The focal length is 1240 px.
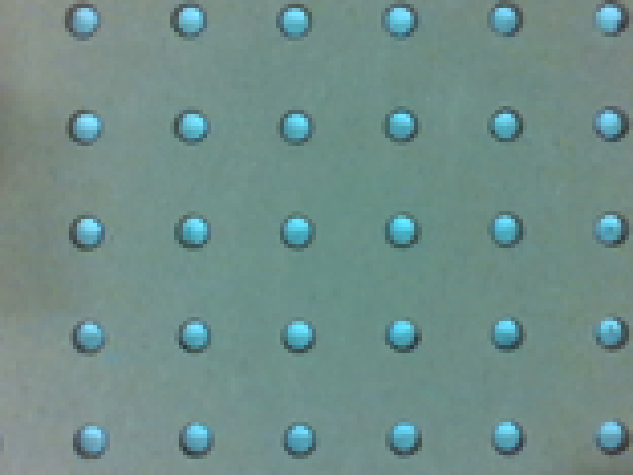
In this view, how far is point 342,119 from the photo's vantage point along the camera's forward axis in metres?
0.300

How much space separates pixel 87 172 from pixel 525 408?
120 mm

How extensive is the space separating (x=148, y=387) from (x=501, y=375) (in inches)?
3.38

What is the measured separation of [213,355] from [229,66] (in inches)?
2.75

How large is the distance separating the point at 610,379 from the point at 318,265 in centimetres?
7.6

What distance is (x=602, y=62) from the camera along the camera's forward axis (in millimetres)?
299

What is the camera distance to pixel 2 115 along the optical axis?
0.303 metres

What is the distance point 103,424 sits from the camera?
0.996ft

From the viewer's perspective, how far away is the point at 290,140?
30.2 cm

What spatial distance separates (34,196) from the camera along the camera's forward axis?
11.92 inches

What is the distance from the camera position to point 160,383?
30.3 cm

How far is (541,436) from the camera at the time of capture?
30.1cm

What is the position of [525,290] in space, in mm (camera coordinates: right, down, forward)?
(51, 13, 300)

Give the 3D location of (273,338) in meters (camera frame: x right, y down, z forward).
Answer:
(-0.010, 0.025, 0.302)

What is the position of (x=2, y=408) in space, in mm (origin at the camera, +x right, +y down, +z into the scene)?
(-76, 41, 304)

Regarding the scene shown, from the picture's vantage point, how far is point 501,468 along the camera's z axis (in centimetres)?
30.2

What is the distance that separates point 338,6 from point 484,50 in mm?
37

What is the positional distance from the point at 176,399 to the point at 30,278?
0.150 ft
